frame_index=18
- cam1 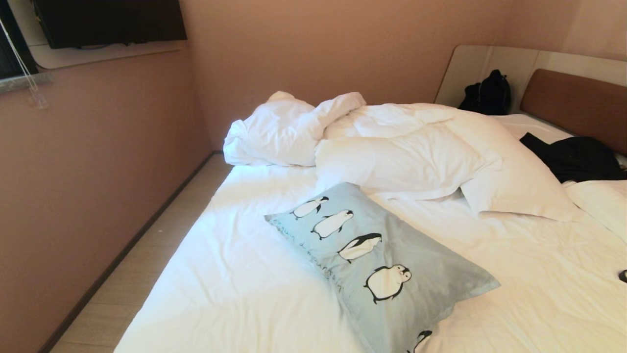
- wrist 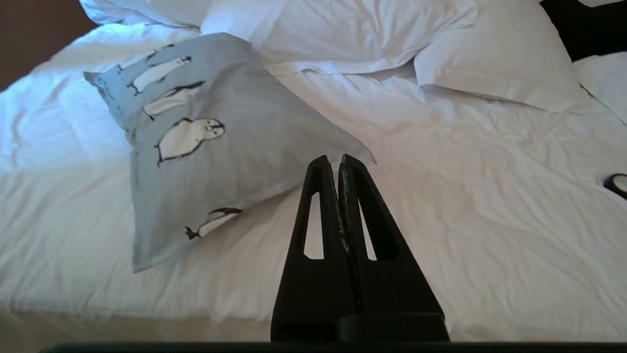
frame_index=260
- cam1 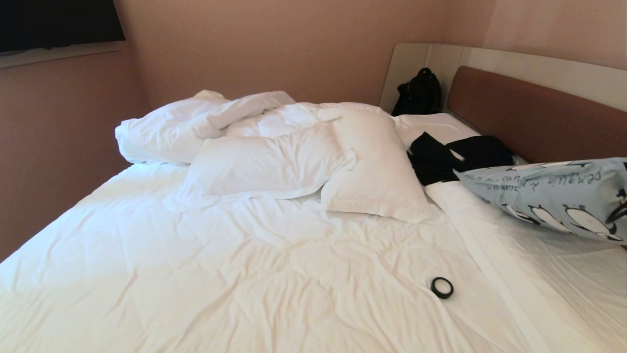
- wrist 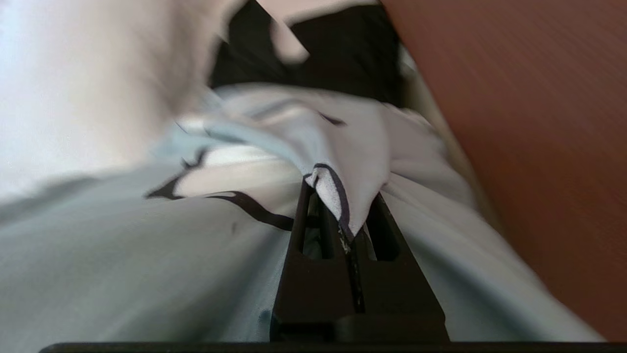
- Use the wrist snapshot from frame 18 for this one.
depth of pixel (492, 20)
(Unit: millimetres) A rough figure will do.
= 802
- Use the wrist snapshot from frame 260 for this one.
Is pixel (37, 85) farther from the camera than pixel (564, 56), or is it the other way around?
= pixel (37, 85)
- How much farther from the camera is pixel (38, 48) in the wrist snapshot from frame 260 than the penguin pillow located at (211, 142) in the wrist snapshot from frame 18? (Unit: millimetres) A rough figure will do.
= 76
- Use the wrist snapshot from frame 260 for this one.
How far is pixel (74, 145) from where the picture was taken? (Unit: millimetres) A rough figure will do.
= 510
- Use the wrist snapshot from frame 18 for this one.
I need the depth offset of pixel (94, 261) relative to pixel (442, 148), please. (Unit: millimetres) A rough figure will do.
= -204
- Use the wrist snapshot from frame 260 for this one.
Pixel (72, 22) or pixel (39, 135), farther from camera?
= pixel (72, 22)
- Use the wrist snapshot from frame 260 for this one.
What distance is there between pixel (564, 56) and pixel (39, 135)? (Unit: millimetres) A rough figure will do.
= 712
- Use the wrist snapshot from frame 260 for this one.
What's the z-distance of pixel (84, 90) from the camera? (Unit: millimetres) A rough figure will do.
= 534
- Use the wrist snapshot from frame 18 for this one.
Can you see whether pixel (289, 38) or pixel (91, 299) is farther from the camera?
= pixel (289, 38)
